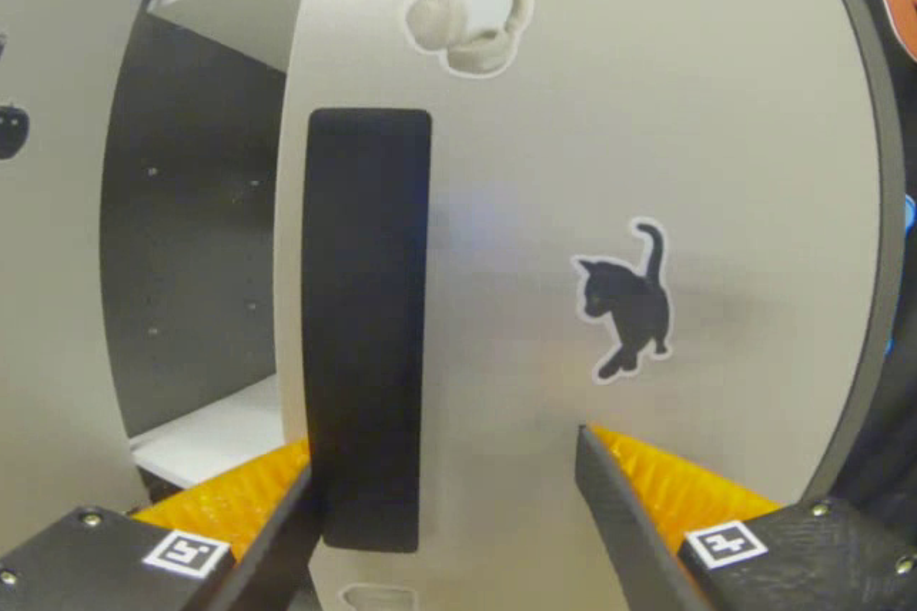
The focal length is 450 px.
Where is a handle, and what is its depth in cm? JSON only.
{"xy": [367, 324], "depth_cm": 11.3}
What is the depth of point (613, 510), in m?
0.101
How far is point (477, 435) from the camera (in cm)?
15.3
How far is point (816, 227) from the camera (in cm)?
13.7
